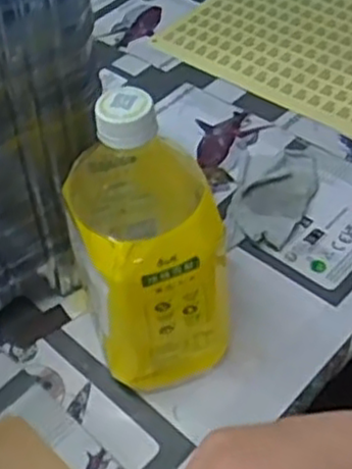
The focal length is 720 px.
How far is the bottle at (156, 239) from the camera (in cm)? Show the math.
Opposite edges: (106, 91), (189, 378)
Physical size ≈ 18.1 cm
Size in pixels = √((189 − 106)² + (378 − 91)²) = 299 px
Depth = focal length × physical size / size in pixels = 720 × 18.1 / 299 = 43.6 cm
